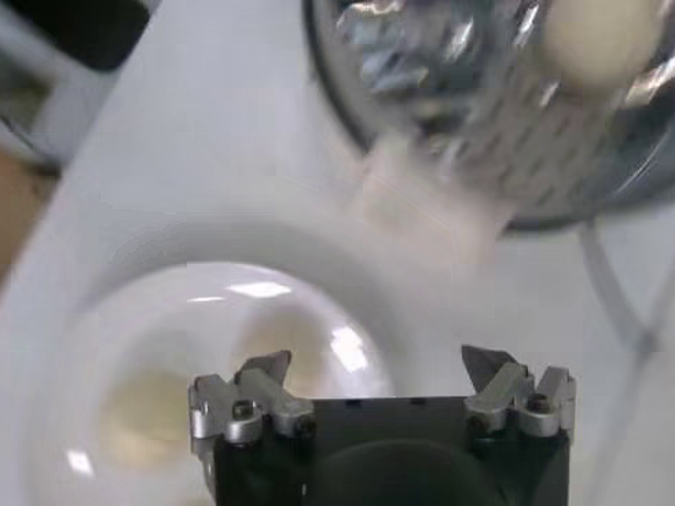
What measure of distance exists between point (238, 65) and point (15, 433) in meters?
0.378

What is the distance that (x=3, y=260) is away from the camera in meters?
1.104

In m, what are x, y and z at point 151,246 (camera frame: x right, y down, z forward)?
(-0.166, -0.005, 0.418)

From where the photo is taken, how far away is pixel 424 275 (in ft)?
1.448

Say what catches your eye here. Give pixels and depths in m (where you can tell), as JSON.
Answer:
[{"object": "steamer", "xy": [583, 153]}, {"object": "plate", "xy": [186, 344], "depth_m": 0.411}]

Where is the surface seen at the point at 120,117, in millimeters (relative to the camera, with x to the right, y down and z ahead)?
(-194, -121, 420)

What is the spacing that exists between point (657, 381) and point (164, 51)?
595mm

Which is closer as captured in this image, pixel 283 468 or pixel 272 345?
pixel 283 468

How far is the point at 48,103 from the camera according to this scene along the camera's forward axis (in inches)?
36.01

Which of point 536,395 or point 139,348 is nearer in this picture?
point 536,395

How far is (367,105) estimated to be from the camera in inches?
11.43

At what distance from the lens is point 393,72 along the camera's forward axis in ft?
0.982

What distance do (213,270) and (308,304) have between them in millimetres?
88

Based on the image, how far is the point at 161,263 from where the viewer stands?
41.8 centimetres

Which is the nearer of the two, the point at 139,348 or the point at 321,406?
the point at 321,406

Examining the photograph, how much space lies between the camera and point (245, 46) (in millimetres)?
434

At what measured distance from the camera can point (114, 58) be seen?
907 mm

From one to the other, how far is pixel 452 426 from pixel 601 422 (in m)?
0.404
